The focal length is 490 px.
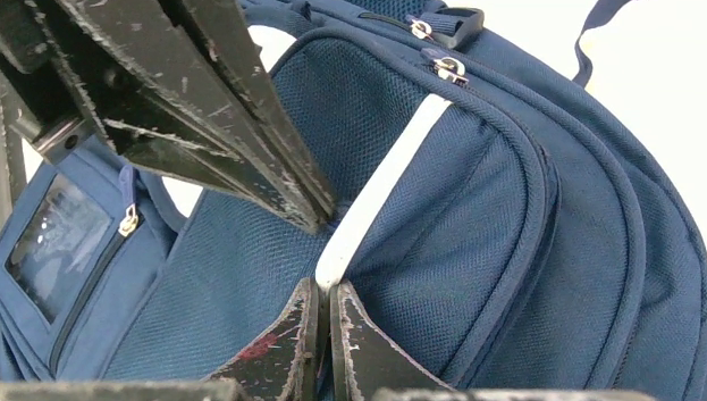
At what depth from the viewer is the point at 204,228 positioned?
23.0cm

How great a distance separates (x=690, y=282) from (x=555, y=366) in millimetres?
74

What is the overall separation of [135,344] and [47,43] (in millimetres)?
161

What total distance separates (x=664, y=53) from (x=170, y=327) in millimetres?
338

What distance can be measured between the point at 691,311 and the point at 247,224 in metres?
0.168

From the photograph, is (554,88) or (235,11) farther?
(554,88)

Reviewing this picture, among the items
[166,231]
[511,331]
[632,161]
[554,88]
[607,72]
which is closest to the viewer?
[511,331]

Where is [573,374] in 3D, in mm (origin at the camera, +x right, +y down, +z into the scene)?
(63, 49, 138)

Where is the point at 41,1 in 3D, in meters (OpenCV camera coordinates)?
(-0.078, -0.049, 0.121)

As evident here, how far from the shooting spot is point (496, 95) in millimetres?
187

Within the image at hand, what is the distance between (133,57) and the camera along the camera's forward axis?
12.4cm

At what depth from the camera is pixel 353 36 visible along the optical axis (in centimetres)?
19.5

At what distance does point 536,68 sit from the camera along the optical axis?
0.237 m

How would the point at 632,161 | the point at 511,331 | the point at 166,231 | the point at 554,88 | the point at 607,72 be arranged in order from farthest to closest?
1. the point at 607,72
2. the point at 166,231
3. the point at 554,88
4. the point at 632,161
5. the point at 511,331

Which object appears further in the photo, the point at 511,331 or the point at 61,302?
the point at 61,302

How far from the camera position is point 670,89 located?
311mm

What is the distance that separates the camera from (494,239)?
0.139 m

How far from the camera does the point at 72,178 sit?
0.329 metres

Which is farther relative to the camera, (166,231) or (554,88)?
(166,231)

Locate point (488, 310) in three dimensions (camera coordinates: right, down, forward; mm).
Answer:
(36, 29, 130)

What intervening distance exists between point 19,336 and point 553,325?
315mm

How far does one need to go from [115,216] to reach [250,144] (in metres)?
0.191

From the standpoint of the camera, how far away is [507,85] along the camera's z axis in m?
0.191
